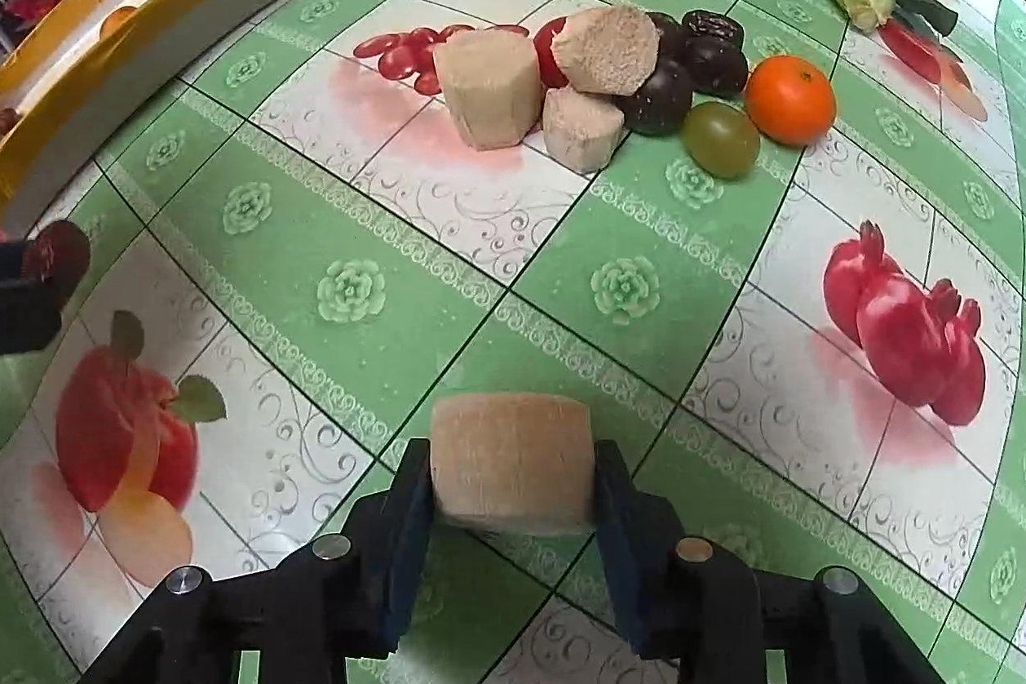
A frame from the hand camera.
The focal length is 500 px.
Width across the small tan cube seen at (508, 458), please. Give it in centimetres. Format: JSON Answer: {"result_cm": 3.5}
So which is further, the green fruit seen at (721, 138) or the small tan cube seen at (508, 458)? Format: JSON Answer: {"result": "green fruit"}
